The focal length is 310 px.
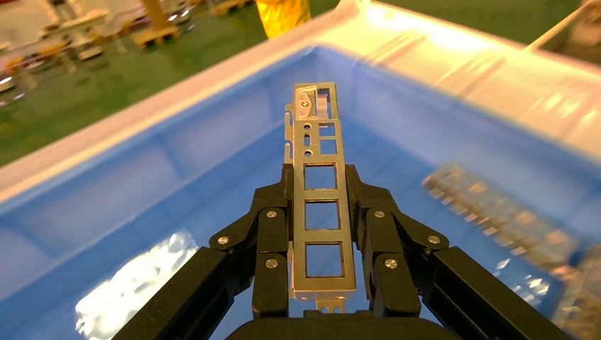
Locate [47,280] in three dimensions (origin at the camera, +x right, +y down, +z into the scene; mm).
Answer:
(-204, 86, 245)

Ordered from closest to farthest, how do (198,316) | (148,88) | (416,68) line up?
(198,316)
(416,68)
(148,88)

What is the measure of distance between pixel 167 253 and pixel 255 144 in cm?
13.9

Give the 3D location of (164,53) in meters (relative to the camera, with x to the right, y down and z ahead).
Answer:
(-1.112, -0.977, 2.485)

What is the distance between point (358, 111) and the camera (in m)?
0.341

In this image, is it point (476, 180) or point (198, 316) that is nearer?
point (198, 316)

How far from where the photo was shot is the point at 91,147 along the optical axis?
32.9cm

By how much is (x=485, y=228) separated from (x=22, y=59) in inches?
130.78

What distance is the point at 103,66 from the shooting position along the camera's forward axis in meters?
2.415

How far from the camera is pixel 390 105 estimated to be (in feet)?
1.004

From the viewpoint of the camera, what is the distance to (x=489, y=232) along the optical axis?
24.5cm

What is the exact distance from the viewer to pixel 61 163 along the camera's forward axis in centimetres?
31.9

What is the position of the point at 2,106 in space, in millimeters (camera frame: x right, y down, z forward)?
(-2084, -469, 2136)

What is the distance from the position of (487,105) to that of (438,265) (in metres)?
0.346

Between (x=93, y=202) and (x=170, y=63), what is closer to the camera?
(x=93, y=202)

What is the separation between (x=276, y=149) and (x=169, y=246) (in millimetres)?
140

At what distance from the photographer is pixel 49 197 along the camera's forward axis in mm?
225

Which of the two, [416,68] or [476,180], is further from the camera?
[416,68]

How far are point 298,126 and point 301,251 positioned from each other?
0.233ft

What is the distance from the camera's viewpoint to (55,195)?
0.227m

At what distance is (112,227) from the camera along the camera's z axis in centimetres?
27.2

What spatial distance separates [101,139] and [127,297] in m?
0.186

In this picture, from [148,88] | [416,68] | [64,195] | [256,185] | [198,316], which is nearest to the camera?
[198,316]
